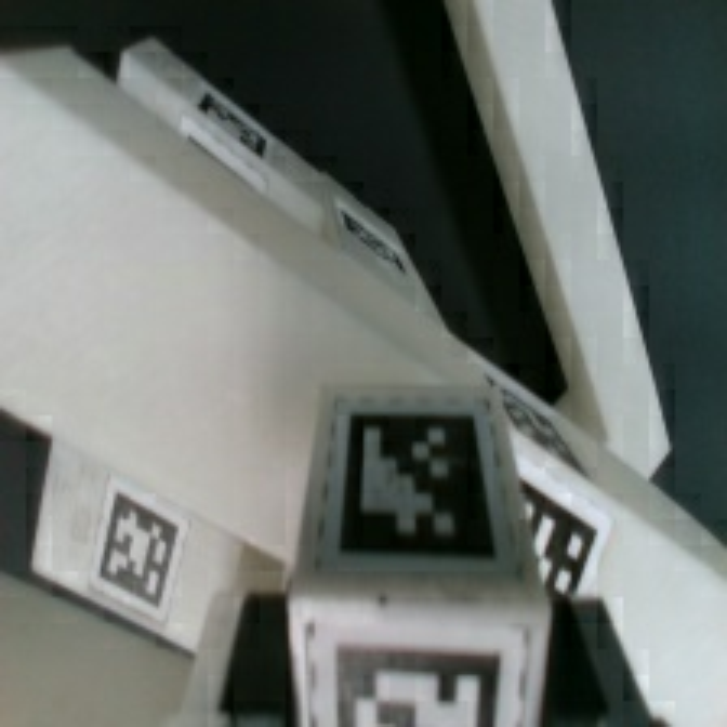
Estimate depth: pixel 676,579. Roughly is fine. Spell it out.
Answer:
One hundred twenty-three millimetres.
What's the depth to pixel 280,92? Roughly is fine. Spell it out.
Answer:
One hundred seventy-six millimetres.
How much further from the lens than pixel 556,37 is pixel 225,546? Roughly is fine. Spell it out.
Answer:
Forty-four millimetres.
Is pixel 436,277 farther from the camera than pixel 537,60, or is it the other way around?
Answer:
Pixel 436,277.
